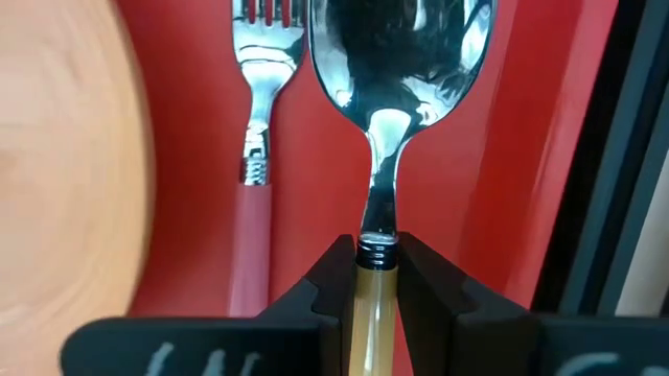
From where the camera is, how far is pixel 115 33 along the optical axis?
10.2cm

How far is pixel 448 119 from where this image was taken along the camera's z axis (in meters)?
0.129

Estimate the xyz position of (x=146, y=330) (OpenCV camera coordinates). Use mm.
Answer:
(-19, 15, 34)

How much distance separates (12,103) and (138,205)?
0.086 meters

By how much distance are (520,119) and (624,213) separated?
0.168 feet

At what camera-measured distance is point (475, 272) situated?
0.129 m

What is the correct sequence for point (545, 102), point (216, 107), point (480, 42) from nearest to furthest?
1. point (480, 42)
2. point (545, 102)
3. point (216, 107)

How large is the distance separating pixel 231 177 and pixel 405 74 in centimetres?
8.2

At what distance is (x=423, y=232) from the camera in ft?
0.447

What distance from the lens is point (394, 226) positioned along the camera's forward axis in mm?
96

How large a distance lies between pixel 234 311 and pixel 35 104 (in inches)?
4.75

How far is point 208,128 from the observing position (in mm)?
136

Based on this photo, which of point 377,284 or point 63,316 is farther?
point 63,316

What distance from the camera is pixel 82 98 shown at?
0.133 metres

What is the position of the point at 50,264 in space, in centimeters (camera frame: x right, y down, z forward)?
(-12.3, 3.2, 14.3)

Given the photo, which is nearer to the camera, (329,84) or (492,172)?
(329,84)

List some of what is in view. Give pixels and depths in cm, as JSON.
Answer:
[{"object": "red-handled fork", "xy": [256, 188], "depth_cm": 13.2}, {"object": "spoon", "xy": [402, 63], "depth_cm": 9.1}]

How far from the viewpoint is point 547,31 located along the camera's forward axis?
11.1 centimetres
